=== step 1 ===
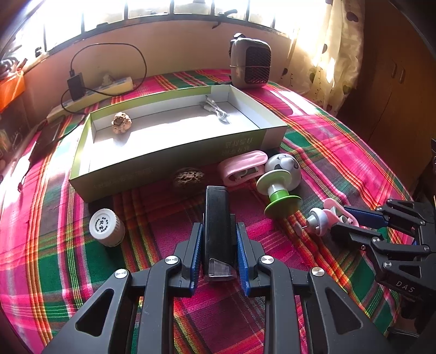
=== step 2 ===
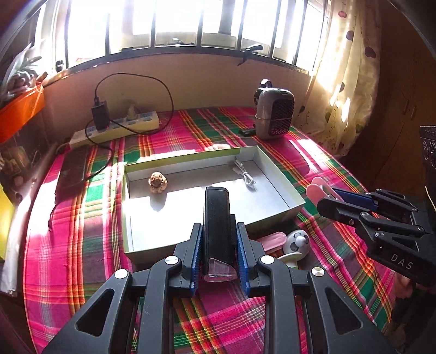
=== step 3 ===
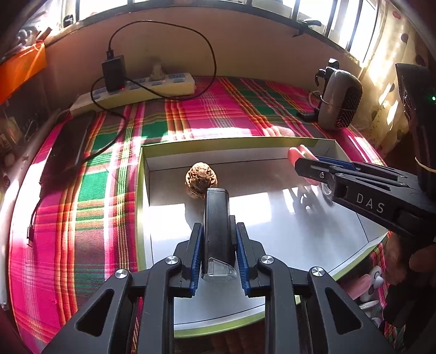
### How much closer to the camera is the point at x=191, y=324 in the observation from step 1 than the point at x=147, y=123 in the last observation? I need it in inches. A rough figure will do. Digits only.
5

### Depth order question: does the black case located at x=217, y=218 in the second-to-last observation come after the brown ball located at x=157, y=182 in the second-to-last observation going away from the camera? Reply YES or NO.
NO

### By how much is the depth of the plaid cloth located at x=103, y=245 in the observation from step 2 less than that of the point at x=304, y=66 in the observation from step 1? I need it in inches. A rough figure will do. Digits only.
15

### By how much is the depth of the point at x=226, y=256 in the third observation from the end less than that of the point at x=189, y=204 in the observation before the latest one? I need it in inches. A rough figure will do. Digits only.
6

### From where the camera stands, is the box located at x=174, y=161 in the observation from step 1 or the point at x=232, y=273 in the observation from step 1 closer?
point at x=232, y=273 in the observation from step 1

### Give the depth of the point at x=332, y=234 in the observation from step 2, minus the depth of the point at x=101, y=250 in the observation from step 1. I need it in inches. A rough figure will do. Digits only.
5

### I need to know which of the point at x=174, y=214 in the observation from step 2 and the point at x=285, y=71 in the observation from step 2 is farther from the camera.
point at x=285, y=71 in the observation from step 2

